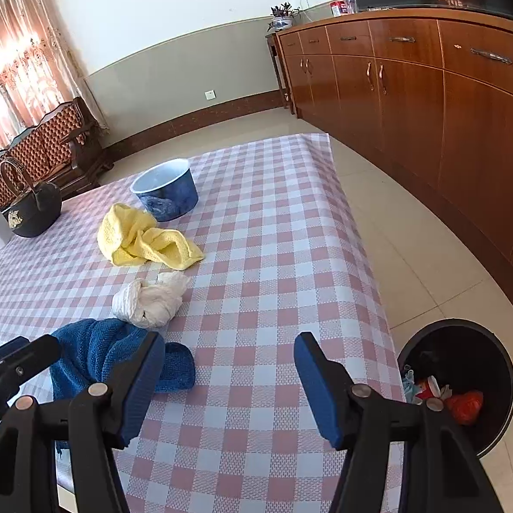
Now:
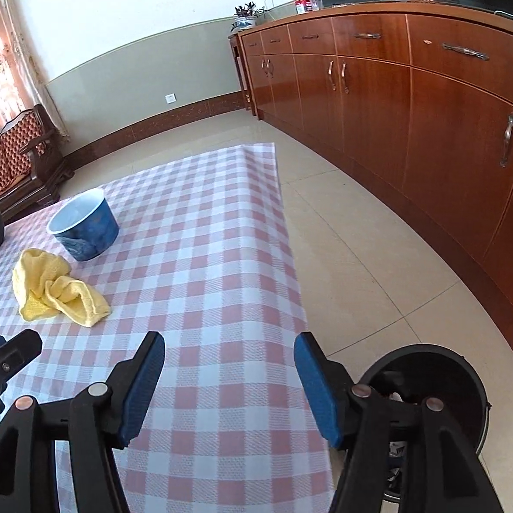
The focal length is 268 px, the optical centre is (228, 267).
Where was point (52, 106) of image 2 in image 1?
[91, 99]
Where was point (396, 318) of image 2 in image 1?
[431, 307]
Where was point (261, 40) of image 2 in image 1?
[300, 40]
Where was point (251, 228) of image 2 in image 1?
[325, 196]
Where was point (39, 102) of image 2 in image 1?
[78, 96]
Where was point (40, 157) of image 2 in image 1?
[81, 148]
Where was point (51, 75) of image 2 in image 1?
[90, 70]
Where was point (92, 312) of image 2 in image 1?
[188, 256]
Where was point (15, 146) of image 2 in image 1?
[54, 137]
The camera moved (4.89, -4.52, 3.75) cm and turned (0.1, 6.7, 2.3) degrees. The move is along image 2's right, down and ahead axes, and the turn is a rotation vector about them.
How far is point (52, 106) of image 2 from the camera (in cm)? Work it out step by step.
Same point in image 1: (91, 99)
Lens distortion: too large to triangulate
Depth ≈ 179.5 cm
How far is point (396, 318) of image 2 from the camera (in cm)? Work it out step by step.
Same point in image 1: (431, 307)
Lens distortion: too large to triangulate
Depth ≈ 60.7 cm
